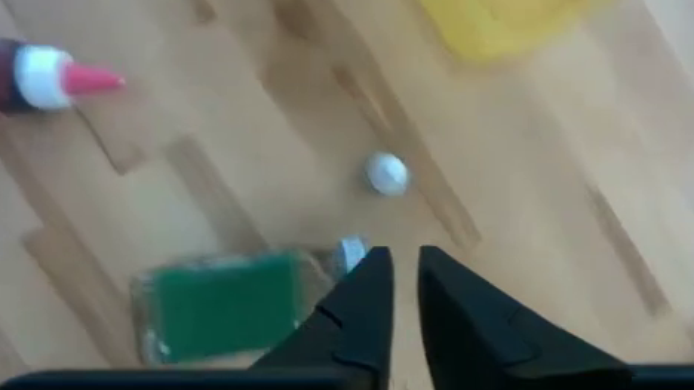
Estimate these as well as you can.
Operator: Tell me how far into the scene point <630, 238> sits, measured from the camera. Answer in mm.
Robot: 275 millimetres.
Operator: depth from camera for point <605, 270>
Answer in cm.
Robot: 27.3 centimetres, roughly.
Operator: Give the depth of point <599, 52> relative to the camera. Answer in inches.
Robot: Point <599, 52> sits about 10.8 inches away.
